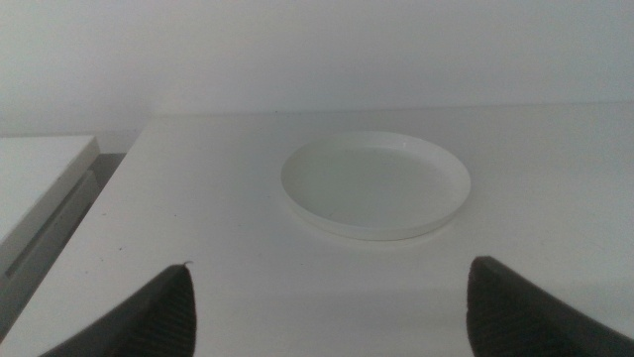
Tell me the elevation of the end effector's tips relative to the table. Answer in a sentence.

The tips are 6.2 in up.

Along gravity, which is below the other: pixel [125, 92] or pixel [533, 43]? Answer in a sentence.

It's pixel [125, 92].

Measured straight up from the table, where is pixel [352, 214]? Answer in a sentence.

Its height is 0.0 in.

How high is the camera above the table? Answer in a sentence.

The camera is at 9.7 in.

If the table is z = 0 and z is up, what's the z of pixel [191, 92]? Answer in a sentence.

It's 1.3 in up.

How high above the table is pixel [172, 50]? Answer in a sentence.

It's 3.6 in up.

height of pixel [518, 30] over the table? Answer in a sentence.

It's 4.0 in up.

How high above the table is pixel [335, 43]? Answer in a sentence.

It's 3.7 in up.

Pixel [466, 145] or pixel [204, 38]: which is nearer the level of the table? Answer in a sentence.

It's pixel [466, 145].

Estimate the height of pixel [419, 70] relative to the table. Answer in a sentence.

Its height is 2.1 in.

